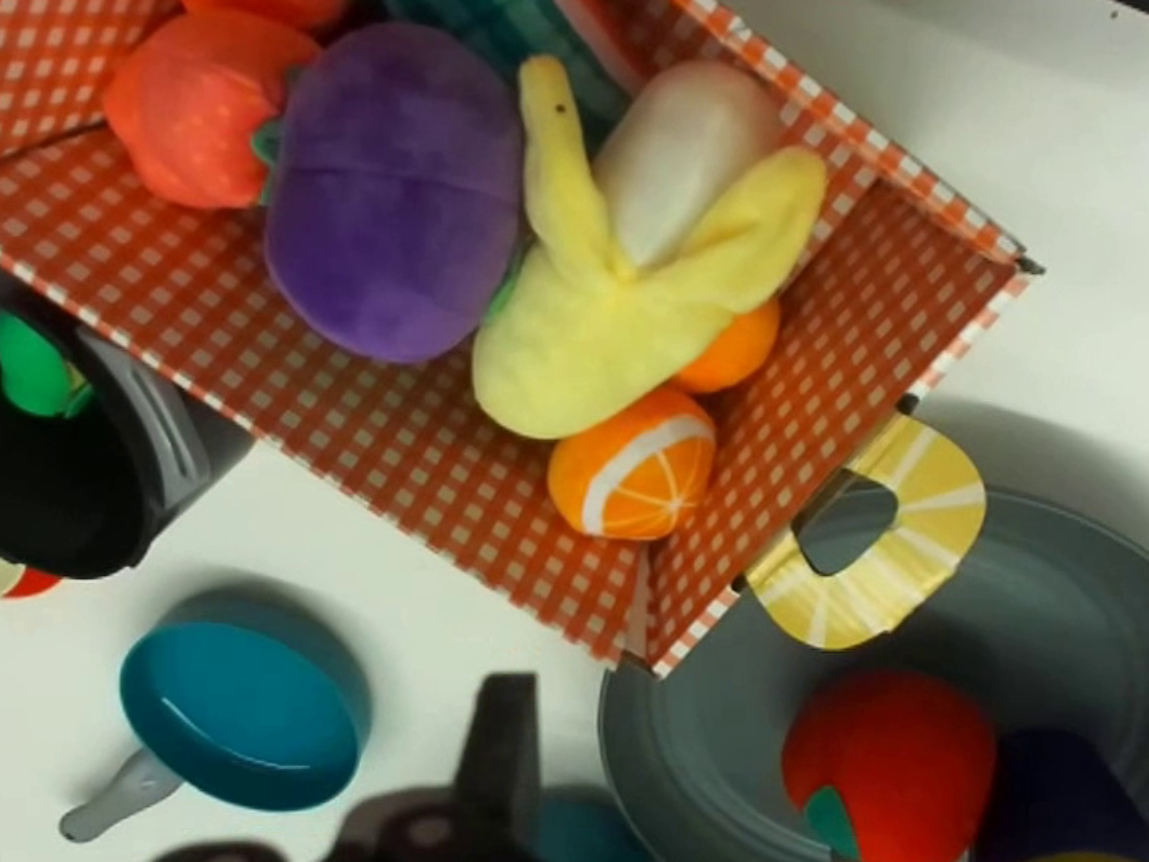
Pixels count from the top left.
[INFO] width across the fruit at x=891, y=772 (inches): 3.1
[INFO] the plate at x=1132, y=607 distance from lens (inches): 17.3
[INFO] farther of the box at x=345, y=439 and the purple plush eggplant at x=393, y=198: box
